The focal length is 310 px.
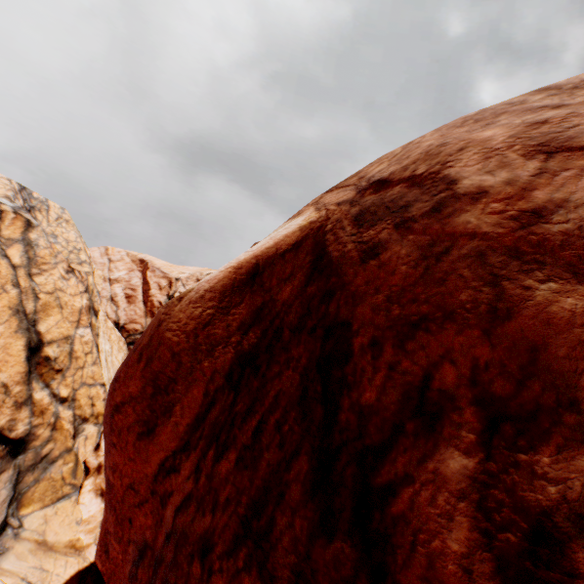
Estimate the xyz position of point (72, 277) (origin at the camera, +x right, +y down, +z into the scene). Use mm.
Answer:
(-15145, -996, 21319)

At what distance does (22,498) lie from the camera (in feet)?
56.8

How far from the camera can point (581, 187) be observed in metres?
1.65

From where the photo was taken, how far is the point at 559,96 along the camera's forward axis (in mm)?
3130

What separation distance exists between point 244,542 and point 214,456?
0.66 m

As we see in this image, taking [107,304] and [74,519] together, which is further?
[107,304]

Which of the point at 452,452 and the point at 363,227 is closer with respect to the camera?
the point at 452,452

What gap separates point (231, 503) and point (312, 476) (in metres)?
0.77

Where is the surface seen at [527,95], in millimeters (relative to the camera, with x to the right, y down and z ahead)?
(2780, -2324, 3671)

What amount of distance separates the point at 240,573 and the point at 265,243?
257 centimetres

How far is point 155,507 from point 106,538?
2756 mm

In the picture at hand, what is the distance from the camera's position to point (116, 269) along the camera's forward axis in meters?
40.2

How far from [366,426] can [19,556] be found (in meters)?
23.3

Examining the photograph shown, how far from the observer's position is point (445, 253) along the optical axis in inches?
74.7

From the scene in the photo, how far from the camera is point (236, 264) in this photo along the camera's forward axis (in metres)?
3.05

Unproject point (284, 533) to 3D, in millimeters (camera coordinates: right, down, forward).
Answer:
(-48, 1553, 2052)

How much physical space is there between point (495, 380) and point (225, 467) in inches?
82.4

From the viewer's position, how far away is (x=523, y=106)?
310cm

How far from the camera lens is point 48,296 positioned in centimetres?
1901

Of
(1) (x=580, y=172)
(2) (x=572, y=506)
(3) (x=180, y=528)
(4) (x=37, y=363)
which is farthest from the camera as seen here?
(4) (x=37, y=363)

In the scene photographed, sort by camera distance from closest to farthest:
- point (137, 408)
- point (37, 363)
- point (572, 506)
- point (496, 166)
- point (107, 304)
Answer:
point (572, 506) → point (496, 166) → point (137, 408) → point (37, 363) → point (107, 304)

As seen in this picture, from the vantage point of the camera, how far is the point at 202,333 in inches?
119

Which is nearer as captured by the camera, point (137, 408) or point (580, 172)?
point (580, 172)
